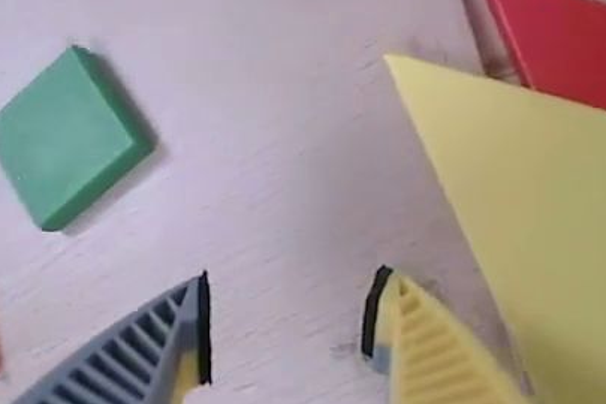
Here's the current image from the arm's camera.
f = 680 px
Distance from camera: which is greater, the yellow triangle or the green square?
green square
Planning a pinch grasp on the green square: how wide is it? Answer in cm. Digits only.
3.9
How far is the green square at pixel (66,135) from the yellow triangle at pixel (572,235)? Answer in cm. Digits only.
12.1
